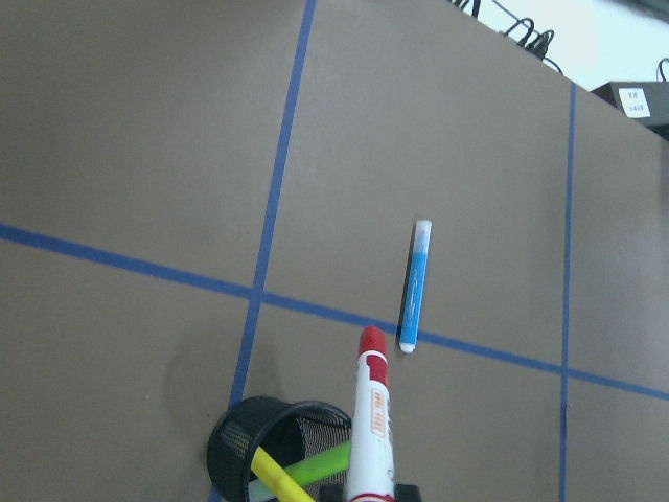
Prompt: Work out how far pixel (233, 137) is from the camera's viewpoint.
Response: The camera is 42.8cm from pixel (233, 137).

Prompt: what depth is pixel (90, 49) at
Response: Its depth is about 38.1cm.

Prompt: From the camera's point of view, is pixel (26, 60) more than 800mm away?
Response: No.

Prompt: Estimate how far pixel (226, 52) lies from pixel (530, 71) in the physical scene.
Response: Around 41.5cm, point to point.

